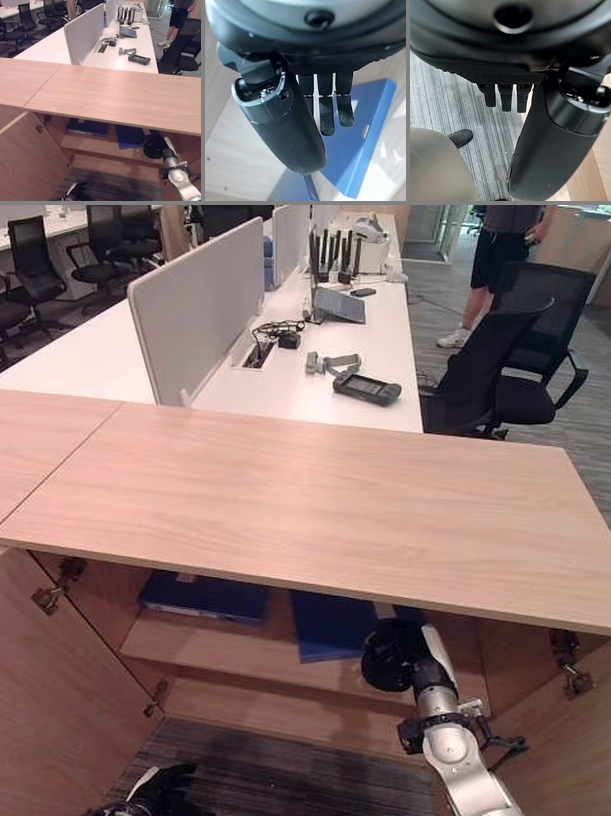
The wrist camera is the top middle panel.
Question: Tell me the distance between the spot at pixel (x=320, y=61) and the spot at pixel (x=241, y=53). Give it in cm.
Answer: 3.6 cm

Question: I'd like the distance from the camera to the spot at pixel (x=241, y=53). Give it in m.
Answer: 0.056 m

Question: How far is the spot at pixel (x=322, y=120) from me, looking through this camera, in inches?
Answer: 5.7 in

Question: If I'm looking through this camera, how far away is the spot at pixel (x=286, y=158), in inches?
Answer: 2.9 in

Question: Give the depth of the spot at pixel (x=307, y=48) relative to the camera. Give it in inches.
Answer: 2.1 in

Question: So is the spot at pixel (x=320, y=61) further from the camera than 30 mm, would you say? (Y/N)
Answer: Y

